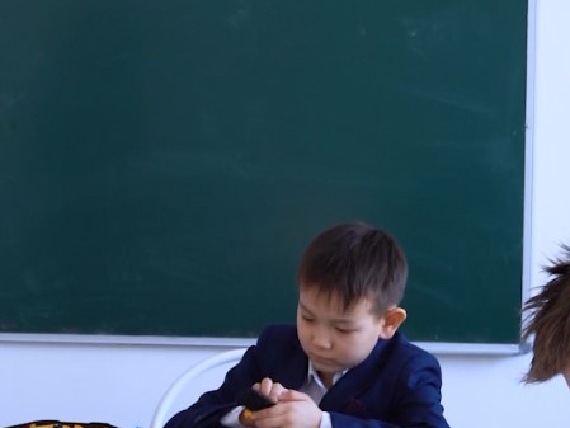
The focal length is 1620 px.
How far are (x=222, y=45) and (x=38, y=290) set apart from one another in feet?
2.45

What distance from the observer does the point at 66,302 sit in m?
3.95

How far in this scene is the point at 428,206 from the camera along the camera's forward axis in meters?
3.91

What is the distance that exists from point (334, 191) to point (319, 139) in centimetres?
13

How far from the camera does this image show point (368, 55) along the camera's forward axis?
12.8 ft

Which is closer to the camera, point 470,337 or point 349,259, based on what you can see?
point 349,259

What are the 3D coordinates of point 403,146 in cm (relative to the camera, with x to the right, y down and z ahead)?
(27, -16, 391)

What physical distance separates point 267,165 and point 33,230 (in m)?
0.59

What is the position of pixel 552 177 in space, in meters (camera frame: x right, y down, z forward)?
(0.61, -0.09, 3.93)

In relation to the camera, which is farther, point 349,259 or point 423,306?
point 423,306

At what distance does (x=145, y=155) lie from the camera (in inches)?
154

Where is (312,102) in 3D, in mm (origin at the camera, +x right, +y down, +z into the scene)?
(63, -265, 3905)

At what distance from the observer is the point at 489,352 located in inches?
155

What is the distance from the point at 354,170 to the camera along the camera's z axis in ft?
12.8

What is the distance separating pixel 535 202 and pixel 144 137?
0.92 meters

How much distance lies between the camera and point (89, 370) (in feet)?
13.1

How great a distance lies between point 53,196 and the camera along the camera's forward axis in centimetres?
393

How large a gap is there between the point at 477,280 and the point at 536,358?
216 cm

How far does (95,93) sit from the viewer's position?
3.91 m

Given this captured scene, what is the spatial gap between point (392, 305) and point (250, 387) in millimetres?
258
